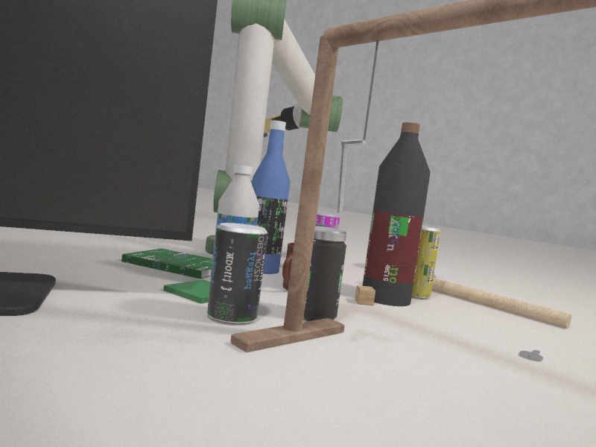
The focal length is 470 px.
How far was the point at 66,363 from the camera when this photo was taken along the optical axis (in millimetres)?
423

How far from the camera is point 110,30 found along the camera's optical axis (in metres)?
0.588

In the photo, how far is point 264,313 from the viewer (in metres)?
0.656

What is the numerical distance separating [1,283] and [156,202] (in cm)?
22.1

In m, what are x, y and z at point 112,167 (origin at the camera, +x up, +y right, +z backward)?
(0.073, -0.242, -0.609)

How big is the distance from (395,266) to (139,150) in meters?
0.442

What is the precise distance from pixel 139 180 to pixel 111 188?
0.037 m

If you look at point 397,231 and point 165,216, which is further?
point 397,231

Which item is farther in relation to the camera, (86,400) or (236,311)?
(236,311)

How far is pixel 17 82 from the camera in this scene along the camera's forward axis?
56.3cm

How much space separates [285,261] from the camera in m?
0.770

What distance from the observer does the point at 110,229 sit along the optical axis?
2.028ft

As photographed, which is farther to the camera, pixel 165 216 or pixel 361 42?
pixel 165 216

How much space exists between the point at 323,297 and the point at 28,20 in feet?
1.643

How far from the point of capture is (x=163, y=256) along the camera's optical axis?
2.932 feet

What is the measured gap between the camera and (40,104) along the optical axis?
57.4 centimetres

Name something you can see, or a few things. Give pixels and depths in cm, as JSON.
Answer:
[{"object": "tile", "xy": [191, 290], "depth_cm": 69.3}, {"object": "hex key", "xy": [343, 169], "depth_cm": 51.4}, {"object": "bottle", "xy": [273, 196], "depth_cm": 90.8}]

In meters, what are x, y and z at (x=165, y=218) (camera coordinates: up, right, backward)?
(0.007, -0.181, -0.638)
